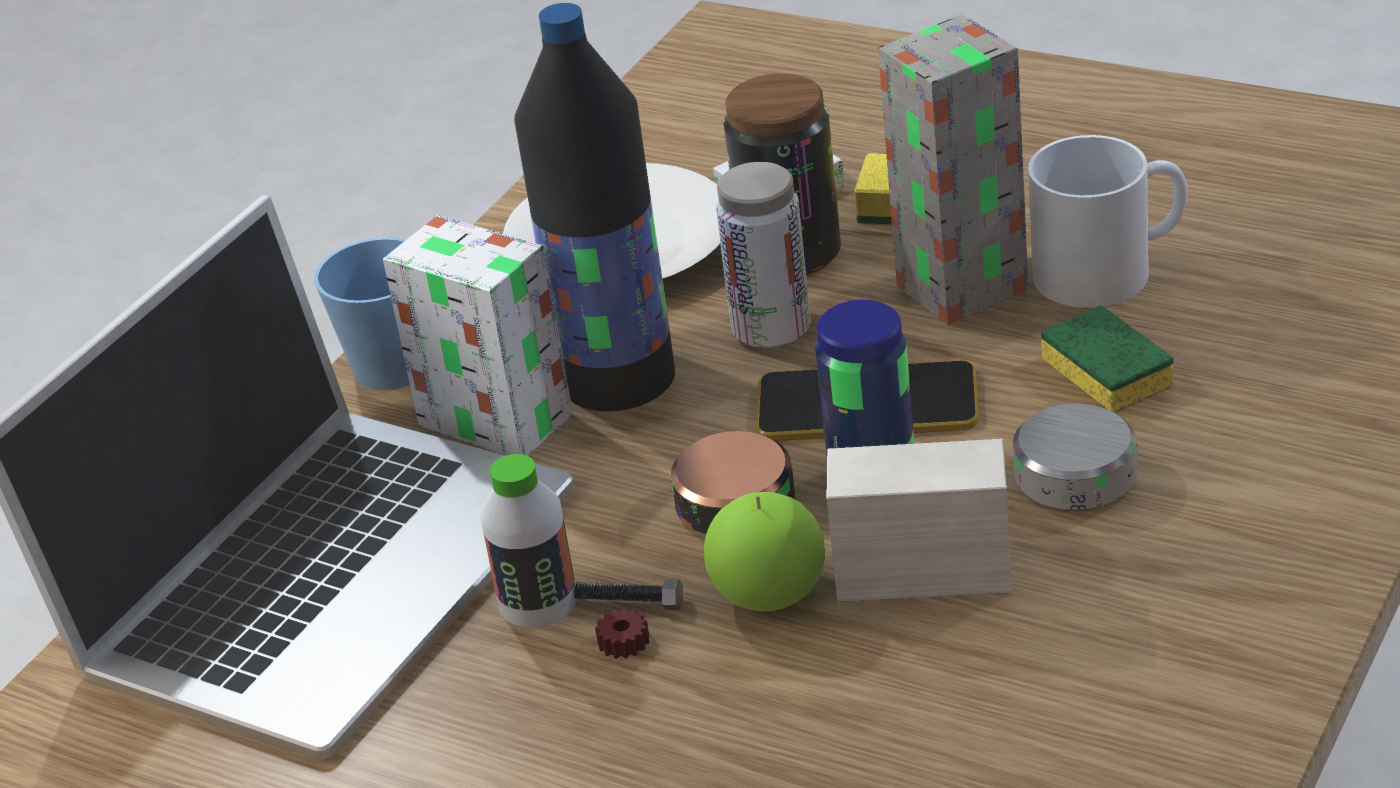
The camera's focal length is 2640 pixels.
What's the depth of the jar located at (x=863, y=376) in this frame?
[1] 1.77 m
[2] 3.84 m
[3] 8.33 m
[1]
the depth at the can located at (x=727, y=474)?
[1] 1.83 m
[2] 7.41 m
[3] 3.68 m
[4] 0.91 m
[1]
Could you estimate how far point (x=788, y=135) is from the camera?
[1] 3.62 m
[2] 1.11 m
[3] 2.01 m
[3]
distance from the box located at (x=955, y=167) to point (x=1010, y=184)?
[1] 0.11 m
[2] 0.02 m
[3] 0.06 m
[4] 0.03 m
[3]
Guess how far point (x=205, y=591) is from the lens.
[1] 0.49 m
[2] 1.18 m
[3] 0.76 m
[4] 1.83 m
[4]
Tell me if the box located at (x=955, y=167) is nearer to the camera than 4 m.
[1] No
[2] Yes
[2]
